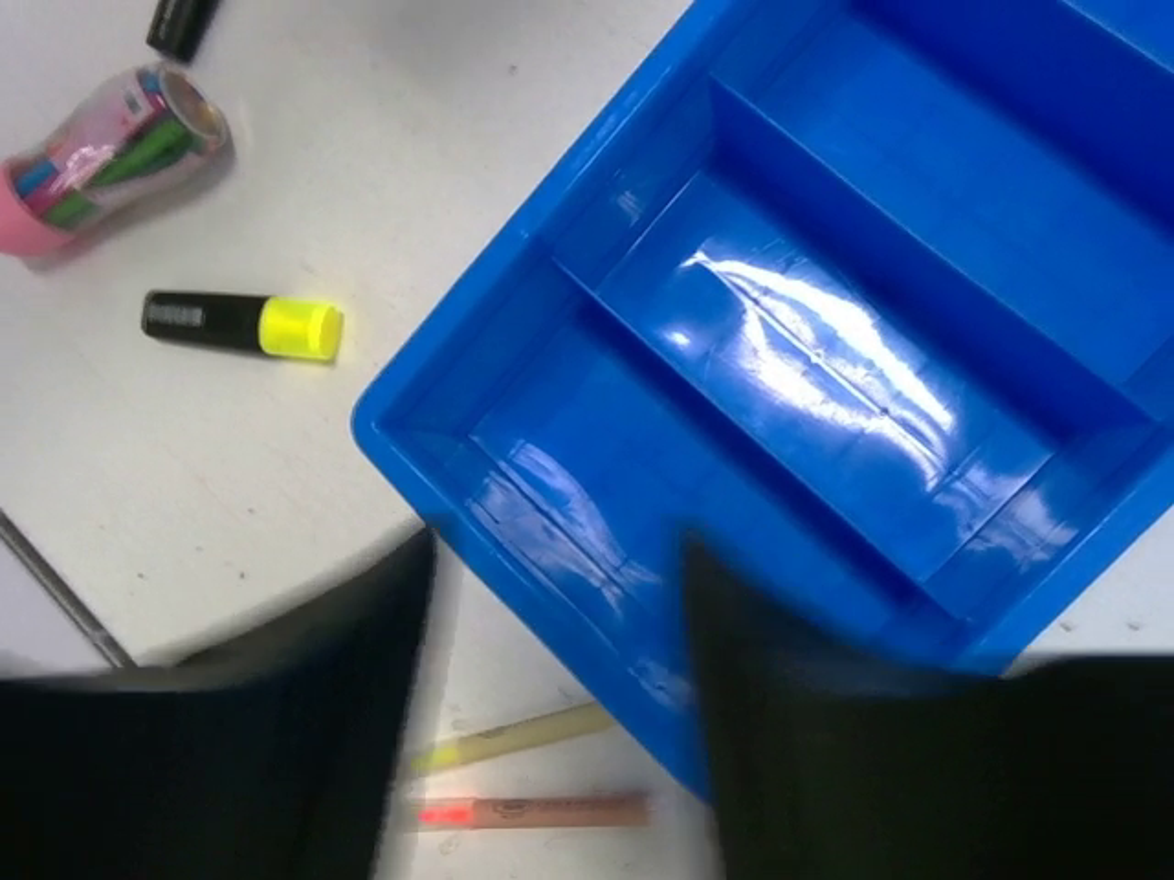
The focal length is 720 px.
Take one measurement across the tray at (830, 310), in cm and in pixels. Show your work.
Actual size ≈ 19.7 cm
Edges: (628, 85), (1097, 572)
Apparent size = √((1097 - 628)² + (572 - 85)²) = 676 px
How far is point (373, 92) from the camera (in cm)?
34.2
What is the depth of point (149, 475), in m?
0.362
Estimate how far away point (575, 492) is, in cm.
31.0
